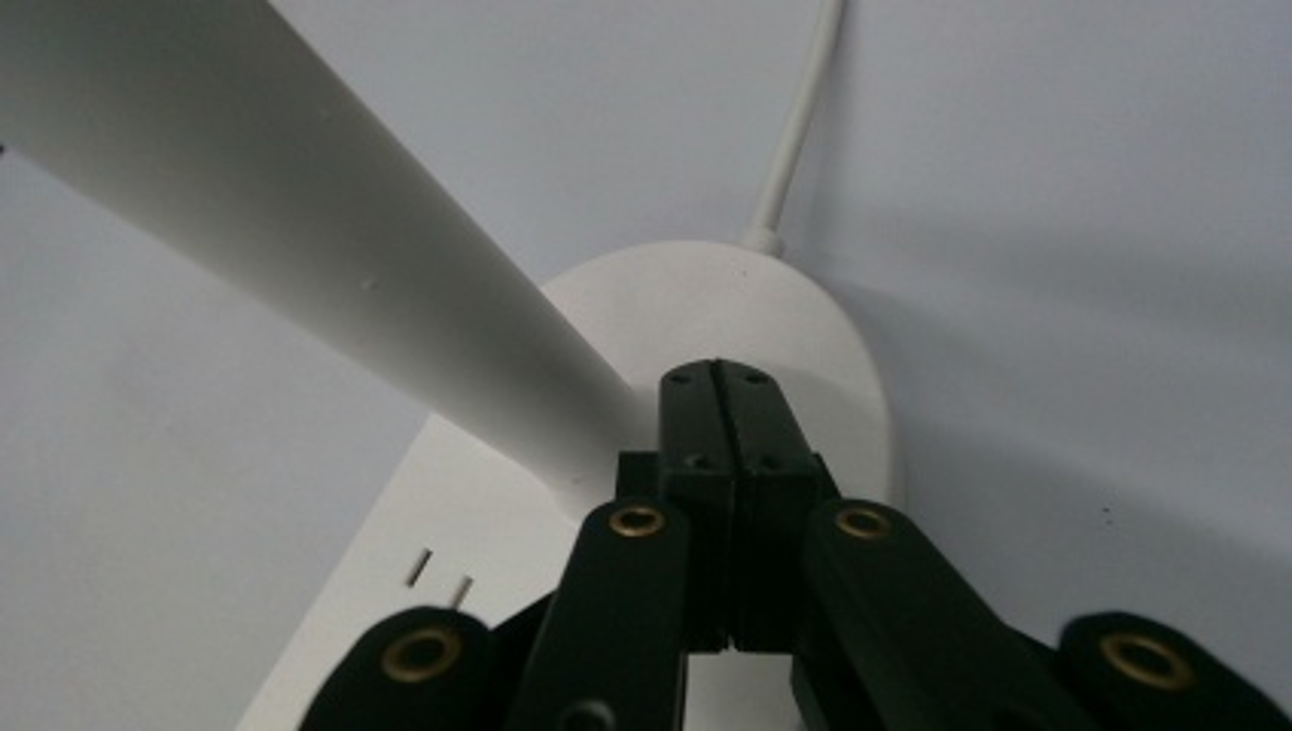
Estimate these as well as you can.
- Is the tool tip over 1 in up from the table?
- yes
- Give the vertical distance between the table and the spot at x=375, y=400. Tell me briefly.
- Measured up from the table, the spot at x=375, y=400 is at 0.0 in.
